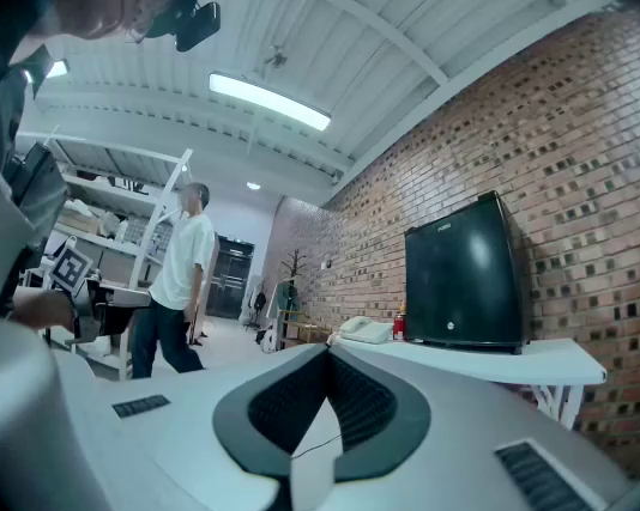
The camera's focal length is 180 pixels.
Estimate the distance between the camera and the telephone at [366, 330]. (Unit: feet)
Answer: 2.3
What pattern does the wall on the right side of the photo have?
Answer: It has rows of reddish-brown bricks with scattered darker ones.
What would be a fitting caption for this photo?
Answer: A gripper's view of a workshop-like room with a person in a white T-shirt, shelving and a small black fridge by a brick wall.
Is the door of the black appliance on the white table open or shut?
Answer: It is shut.
